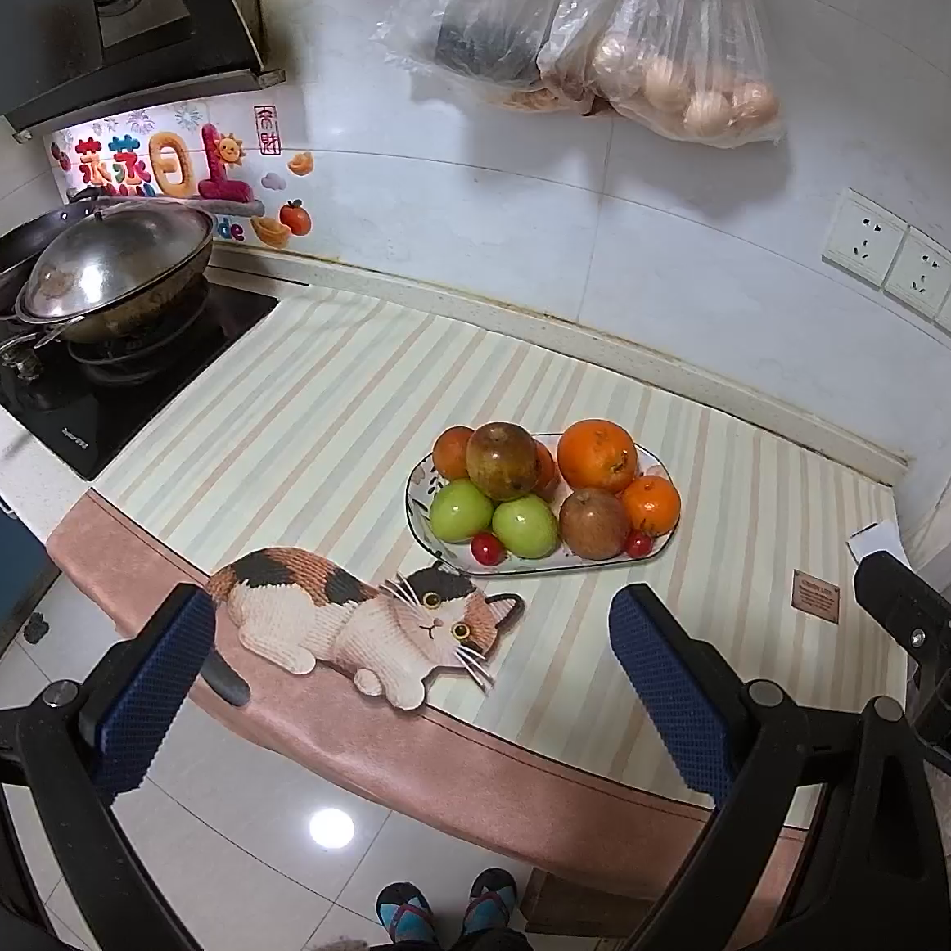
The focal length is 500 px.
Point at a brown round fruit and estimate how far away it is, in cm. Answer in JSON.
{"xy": [503, 450], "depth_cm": 40.6}
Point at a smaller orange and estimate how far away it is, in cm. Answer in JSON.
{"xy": [649, 498], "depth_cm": 42.9}
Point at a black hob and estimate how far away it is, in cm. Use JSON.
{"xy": [85, 421], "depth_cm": 59.2}
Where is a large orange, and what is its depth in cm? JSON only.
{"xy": [594, 453], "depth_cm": 43.9}
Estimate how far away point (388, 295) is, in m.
0.73
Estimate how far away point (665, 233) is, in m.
0.47
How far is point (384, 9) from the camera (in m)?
0.41
